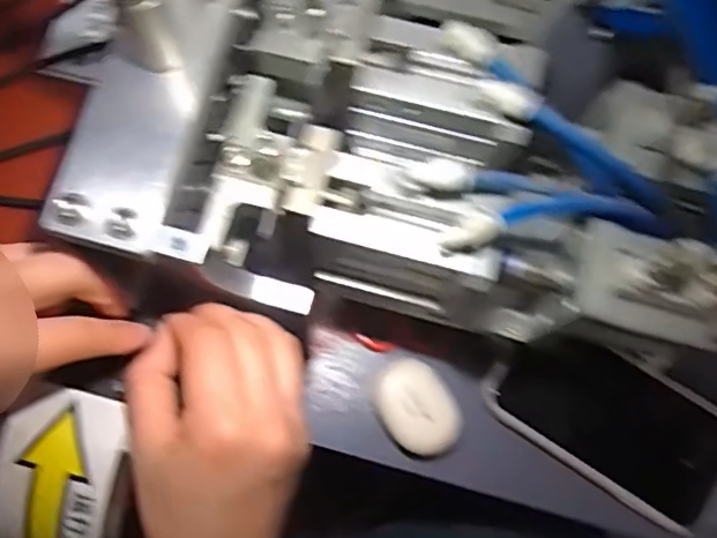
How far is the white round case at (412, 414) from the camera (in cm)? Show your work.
Edges: (388, 362), (444, 455)
Actual size: about 6.9 cm
Size in the image = sqrt((444 - 388)^2 + (455 - 362)^2) = 109 px
Focal length: about 650 px
Depth = focal length * actual size / size in the image = 650 * 6.9 / 109 = 41.1 cm
